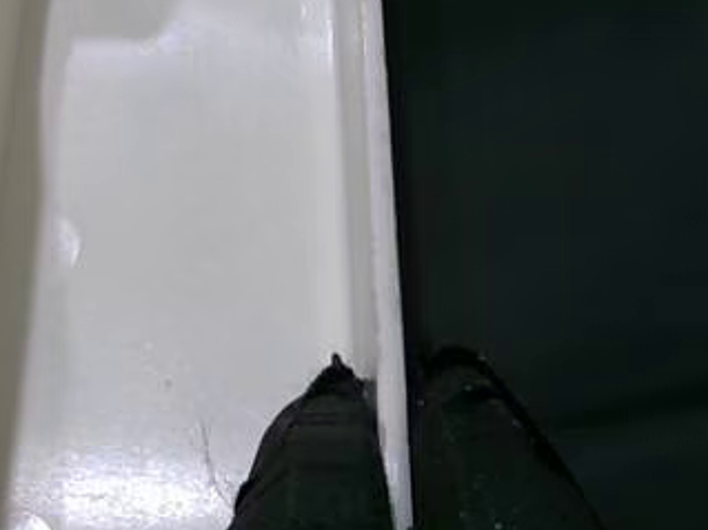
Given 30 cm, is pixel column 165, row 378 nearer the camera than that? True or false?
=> true
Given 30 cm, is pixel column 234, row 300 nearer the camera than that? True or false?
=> true
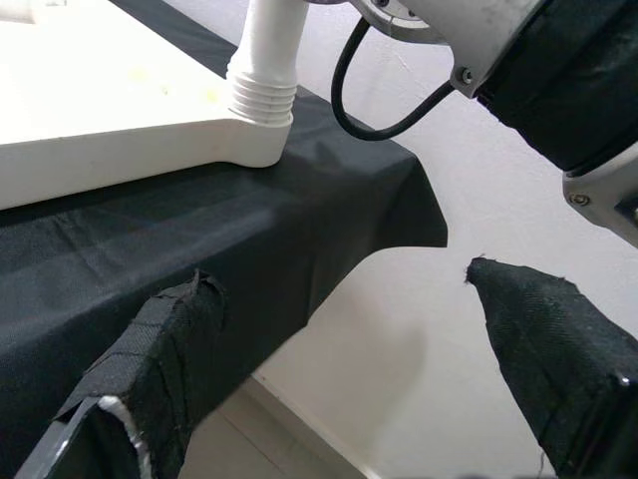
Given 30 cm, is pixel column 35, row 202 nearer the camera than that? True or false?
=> true
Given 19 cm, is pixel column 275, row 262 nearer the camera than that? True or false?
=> false
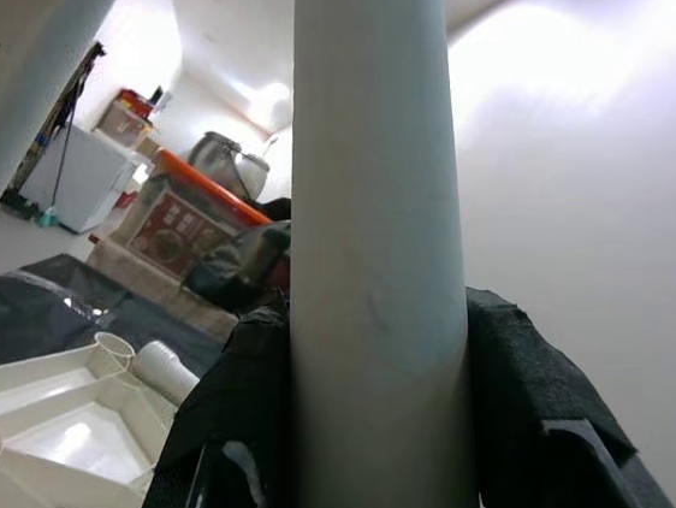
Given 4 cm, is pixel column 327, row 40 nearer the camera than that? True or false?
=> false
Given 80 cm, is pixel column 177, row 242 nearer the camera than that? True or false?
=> false
